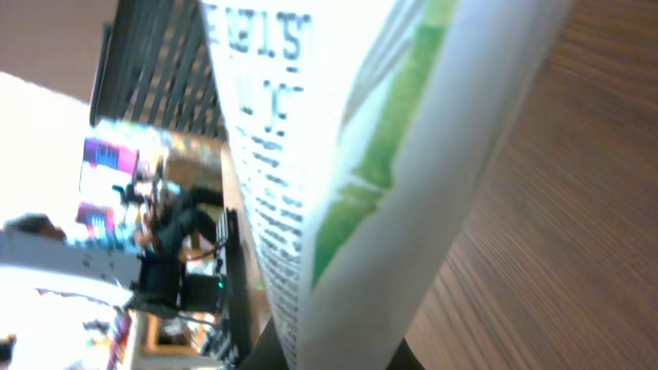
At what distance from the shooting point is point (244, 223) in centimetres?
66.3

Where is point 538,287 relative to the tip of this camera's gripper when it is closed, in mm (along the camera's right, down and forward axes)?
(119, 23, 90)

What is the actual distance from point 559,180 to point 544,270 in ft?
0.17

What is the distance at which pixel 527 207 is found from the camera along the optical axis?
20.1 cm

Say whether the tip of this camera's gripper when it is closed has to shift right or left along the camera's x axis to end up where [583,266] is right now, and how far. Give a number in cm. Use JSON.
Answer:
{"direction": "right", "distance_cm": 13.3}

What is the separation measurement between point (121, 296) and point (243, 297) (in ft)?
0.57

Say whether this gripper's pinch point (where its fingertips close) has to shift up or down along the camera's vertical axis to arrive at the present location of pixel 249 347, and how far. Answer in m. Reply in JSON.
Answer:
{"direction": "down", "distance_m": 0.206}

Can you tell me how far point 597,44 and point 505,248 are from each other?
129mm

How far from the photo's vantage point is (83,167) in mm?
2452

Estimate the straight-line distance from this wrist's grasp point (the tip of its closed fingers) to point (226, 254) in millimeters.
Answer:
565

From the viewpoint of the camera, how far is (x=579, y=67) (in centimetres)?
19.6

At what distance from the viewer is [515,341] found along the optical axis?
188 millimetres

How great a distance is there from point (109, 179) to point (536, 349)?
2954 mm

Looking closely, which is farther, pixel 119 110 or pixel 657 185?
pixel 119 110

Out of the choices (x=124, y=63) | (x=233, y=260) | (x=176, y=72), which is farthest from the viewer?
(x=233, y=260)

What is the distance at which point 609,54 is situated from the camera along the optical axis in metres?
0.18

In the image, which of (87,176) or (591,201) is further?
(87,176)

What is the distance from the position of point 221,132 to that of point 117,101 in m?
0.16

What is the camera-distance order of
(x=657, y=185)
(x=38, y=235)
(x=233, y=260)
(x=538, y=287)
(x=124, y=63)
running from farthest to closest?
(x=233, y=260)
(x=124, y=63)
(x=38, y=235)
(x=538, y=287)
(x=657, y=185)

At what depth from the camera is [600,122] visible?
0.18 m

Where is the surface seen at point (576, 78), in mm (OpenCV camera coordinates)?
(149, -63, 196)

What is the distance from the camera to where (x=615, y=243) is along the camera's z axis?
0.16 metres

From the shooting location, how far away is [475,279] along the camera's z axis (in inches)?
8.59

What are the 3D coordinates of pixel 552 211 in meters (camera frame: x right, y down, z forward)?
(0.129, 0.016, 0.189)

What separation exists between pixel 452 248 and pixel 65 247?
46.9cm

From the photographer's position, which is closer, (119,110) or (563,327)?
(563,327)

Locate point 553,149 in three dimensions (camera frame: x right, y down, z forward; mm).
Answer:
(135, -20, 197)
